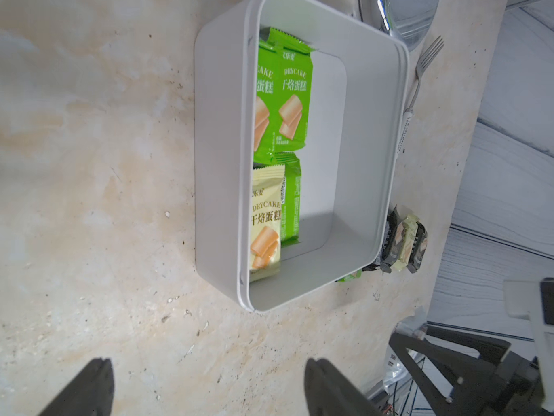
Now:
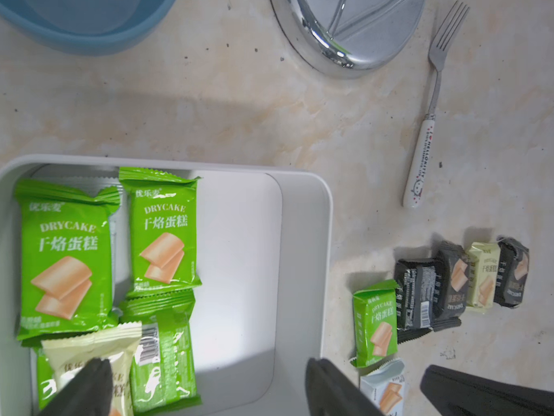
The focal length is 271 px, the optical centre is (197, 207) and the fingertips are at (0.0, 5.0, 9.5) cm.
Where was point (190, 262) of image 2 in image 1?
[305, 123]
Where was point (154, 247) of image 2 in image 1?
[286, 106]
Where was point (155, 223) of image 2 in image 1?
[288, 84]
